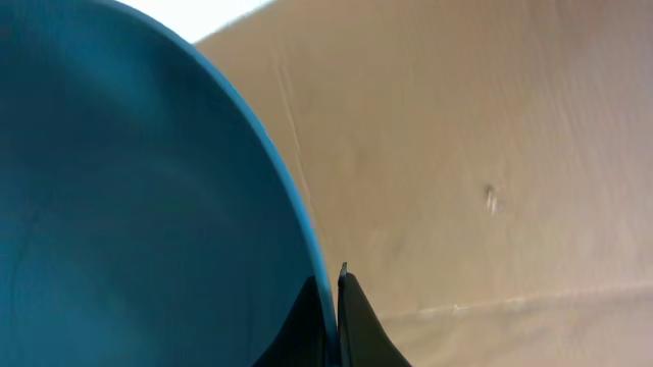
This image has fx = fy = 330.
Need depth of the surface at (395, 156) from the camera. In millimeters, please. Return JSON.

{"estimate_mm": 365}

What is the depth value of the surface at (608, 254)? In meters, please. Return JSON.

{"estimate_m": 0.308}

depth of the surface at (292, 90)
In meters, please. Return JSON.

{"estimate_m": 0.401}

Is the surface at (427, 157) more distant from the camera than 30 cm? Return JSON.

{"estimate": true}

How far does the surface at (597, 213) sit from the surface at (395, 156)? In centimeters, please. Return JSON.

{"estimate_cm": 19.6}

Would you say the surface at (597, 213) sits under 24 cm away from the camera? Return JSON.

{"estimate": false}

